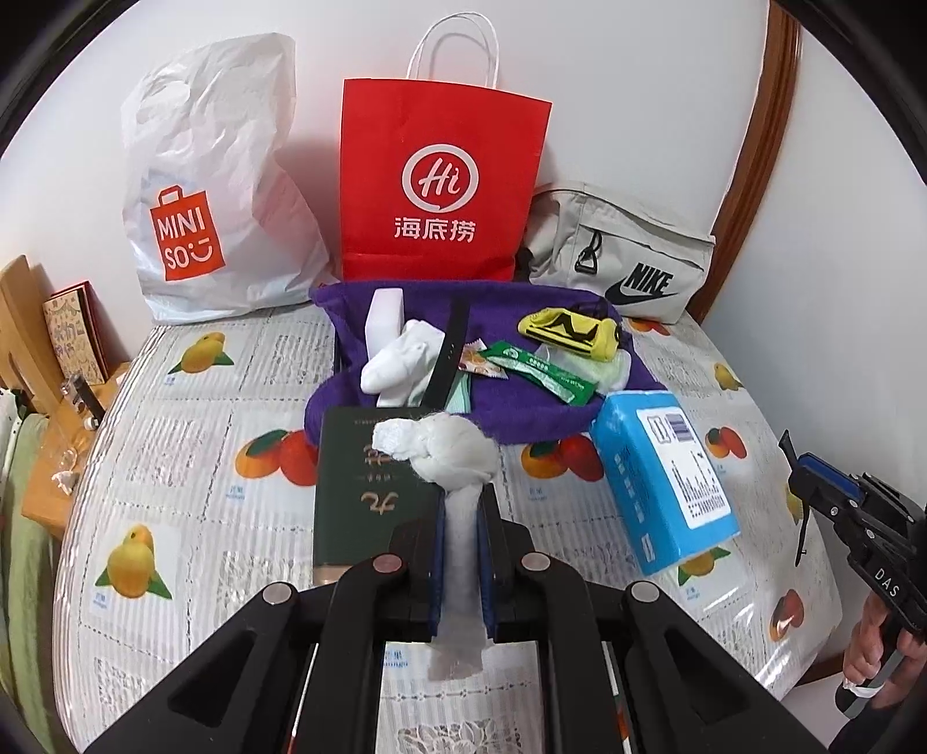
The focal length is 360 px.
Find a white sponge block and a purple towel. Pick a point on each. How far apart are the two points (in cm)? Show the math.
White sponge block: at (384, 323), depth ≈ 30.5 cm
Purple towel: at (532, 420), depth ≈ 29.3 cm
Difference in the image plane ≈ 15.3 cm
Depth difference = 30.5 - 29.3 = 1.2 cm
Distance = √(difference in the image plane² + depth difference²) = √(15.3² + 1.2²) = 15.3 cm
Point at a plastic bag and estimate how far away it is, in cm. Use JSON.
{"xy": [223, 234], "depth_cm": 26.3}
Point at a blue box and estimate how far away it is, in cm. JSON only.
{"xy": [671, 501], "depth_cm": 22.9}
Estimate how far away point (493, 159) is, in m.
0.33
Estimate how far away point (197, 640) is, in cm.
15.4
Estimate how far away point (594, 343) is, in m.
0.35
